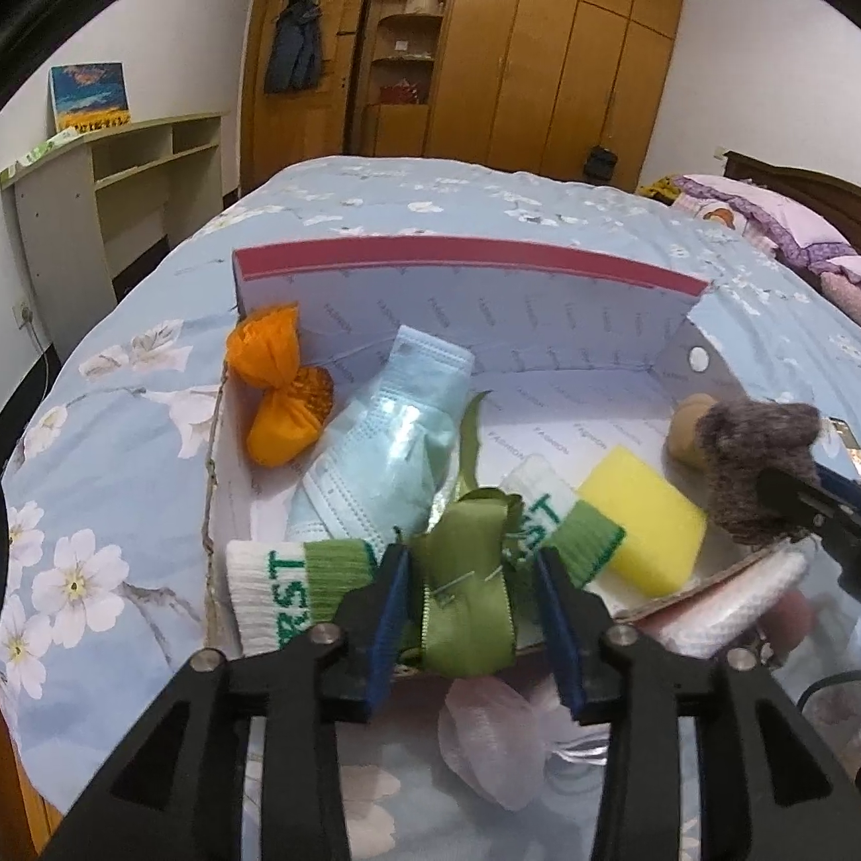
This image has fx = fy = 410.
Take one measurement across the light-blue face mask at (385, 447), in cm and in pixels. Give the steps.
Actual size ≈ 5.7 cm
Opposite edges: (331, 425), (447, 473)
Apparent size = √((447 - 331)² + (473 - 425)²) = 126 px
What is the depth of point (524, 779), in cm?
9.3
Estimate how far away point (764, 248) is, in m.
0.929
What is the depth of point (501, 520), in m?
0.115
